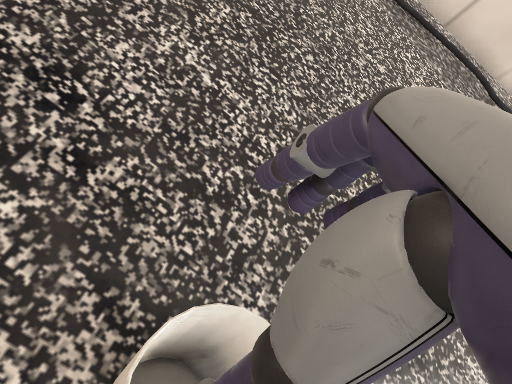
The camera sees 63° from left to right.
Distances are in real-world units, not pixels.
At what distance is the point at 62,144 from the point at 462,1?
931 millimetres

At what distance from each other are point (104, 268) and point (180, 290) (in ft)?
0.19

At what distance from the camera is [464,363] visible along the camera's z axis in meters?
0.46

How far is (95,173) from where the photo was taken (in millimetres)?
316

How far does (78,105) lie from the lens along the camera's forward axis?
0.33 m

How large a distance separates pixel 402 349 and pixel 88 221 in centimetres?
26.2

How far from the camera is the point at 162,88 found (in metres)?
0.39

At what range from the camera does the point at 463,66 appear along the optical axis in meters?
0.88

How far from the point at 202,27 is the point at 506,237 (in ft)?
1.49

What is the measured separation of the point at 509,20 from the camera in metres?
0.91

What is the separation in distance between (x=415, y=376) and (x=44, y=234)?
361 mm

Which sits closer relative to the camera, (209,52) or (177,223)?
(177,223)

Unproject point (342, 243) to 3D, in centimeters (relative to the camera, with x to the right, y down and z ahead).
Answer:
(1.8, 1.1, 8.6)

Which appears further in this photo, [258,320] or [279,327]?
[258,320]

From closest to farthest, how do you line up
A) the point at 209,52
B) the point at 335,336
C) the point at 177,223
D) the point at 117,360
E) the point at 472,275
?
the point at 472,275
the point at 335,336
the point at 117,360
the point at 177,223
the point at 209,52

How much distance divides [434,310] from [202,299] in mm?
261

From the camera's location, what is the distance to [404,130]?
4.00 inches

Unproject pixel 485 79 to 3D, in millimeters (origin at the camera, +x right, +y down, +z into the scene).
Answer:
(474, -232, 858)

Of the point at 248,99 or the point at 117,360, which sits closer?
the point at 117,360

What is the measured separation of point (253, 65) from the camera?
0.48 metres

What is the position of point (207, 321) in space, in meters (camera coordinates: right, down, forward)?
(-0.028, 0.075, 0.239)

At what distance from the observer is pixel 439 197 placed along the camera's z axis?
3.18 inches

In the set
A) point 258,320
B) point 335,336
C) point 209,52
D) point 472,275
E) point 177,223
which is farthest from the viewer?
point 209,52
